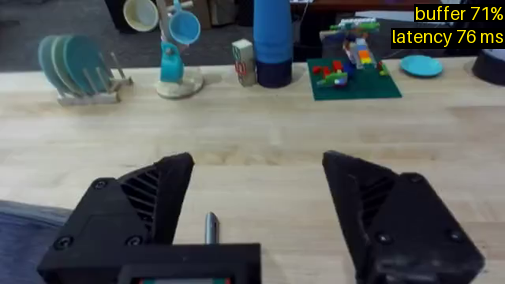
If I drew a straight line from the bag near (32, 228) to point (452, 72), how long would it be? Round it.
Approximately 72cm

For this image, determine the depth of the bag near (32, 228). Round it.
Approximately 28cm

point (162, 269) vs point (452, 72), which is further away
Point (452, 72)

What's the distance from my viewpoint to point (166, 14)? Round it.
Approximately 51cm

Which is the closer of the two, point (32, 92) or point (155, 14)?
Point (155, 14)

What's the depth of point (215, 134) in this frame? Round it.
Approximately 49cm

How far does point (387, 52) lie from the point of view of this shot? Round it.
Approximately 239cm

